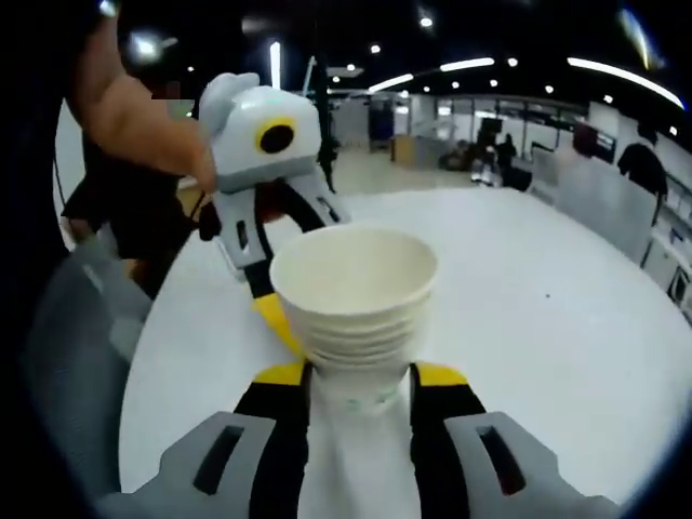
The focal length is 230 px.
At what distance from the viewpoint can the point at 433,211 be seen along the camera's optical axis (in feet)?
1.740

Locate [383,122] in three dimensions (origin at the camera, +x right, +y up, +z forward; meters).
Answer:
(0.683, 3.571, 5.030)

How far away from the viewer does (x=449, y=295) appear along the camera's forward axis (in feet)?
0.909

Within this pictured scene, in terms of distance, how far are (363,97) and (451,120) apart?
7.541 ft

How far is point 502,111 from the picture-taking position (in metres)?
3.575

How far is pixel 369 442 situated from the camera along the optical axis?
0.136 meters

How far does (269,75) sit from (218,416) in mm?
6150

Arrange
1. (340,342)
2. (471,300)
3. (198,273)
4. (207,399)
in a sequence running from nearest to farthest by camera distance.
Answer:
(340,342)
(207,399)
(471,300)
(198,273)

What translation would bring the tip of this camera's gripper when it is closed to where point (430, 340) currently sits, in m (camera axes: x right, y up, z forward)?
(0.066, -0.025, 0.094)

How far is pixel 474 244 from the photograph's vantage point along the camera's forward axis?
0.390 meters

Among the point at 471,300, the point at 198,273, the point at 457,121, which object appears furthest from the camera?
the point at 457,121

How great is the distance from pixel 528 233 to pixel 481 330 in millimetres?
381

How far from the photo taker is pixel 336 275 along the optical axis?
0.126 m

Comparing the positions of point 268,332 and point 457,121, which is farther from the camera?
point 457,121

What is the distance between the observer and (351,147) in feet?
18.378

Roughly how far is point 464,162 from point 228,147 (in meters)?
5.698

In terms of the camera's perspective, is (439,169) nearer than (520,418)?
No

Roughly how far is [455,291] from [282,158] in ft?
0.846

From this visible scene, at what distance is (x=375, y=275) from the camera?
12.8cm

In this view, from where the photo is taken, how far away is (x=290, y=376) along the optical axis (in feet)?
0.292

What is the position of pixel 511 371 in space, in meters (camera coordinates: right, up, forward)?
(0.157, -0.110, 0.173)

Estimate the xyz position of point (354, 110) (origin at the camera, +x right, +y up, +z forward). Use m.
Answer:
(-0.062, 3.988, 5.058)

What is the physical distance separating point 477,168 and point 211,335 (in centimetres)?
559.0

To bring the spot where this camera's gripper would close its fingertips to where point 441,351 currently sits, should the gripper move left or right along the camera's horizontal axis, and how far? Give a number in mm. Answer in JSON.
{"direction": "right", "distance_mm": 75}

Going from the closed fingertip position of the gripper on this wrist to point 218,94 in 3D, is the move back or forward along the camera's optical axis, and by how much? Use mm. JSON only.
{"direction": "back", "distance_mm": 32}

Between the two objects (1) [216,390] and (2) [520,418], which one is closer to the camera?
(2) [520,418]

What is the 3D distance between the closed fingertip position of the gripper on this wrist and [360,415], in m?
0.076
